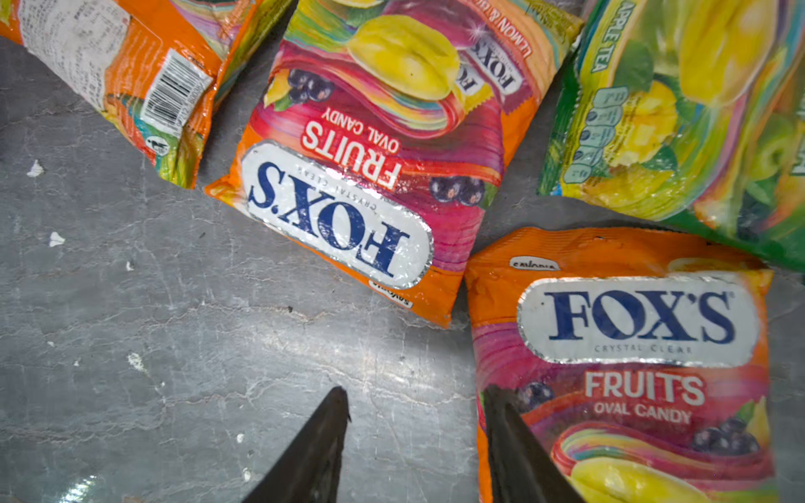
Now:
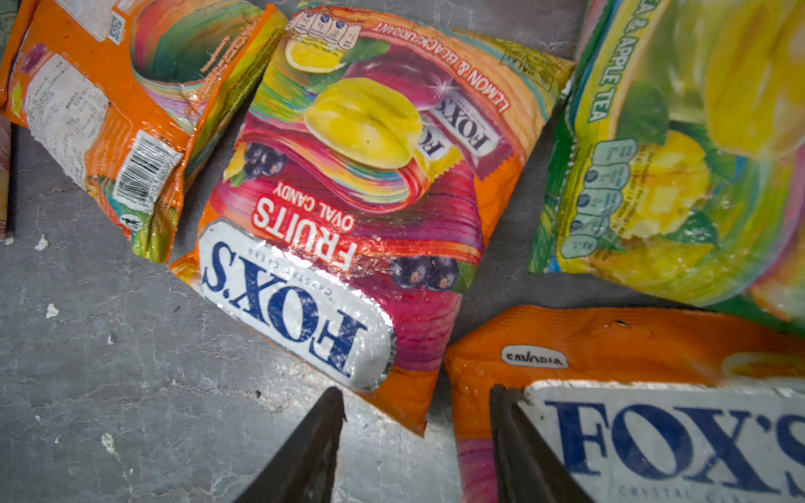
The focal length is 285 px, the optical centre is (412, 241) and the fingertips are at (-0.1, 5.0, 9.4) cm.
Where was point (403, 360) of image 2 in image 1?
[439, 261]
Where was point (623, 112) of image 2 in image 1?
[620, 65]
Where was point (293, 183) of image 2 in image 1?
[341, 109]
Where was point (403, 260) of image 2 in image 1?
[440, 179]
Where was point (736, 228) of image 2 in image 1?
[690, 158]
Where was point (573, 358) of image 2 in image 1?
[563, 264]
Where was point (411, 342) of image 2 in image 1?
[446, 247]
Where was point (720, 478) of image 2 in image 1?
[661, 334]
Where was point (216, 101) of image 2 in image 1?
[249, 26]
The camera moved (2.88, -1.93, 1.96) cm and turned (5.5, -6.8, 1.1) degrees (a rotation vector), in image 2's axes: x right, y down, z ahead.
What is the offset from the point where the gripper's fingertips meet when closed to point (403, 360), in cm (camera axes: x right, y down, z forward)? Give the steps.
Match in image 1: (439, 261)
Lens distortion: small
Corrected for the turn = (439, 261) rotated by (-5.5, 6.8, -1.1) degrees = (475, 289)
Parallax in x = 475 - 403 = 72 px
Pixels from centre = 475 - 412 = 63 px
Depth = (focal length · move right - pixels from centre · move ahead) / parallax = (285 · 2.88 - 63 · 1.96) / 72 = (820.8 - 123.48) / 72 = 697.32 / 72 = 9.7 cm
Right of the camera ≈ -0.3 cm
Down from the camera ≈ 3.8 cm
From the fingertips = (right, down, depth) - fingertips = (-0.3, 3.8, 9.7) - (-0.1, 5.0, 9.4) = (-0.2, -1.2, 0.3) cm
Is that point where the fingertips would close? maybe
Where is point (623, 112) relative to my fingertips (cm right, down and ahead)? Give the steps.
Match in image 1: (620, 65)
Lens distortion: small
Corrected for the turn = (620, 65) rotated by (-5.5, 6.8, -1.1) degrees = (659, 82)
Parallax in x = 659 - 623 = 36 px
Pixels from centre = 659 - 412 = 247 px
Depth = (focal length · move right - pixels from centre · move ahead) / parallax = (285 · 2.88 - 247 · 1.96) / 36 = (820.8 - 484.12) / 36 = 336.68 / 36 = 9.4 cm
Right of the camera ≈ 6.9 cm
Down from the camera ≈ -4.0 cm
From the fingertips = (right, down, depth) - fingertips = (6.9, -4.0, 9.4) - (-0.1, 5.0, 9.4) = (7.0, -9.0, 0.0) cm
Is that point where the fingertips would close? no
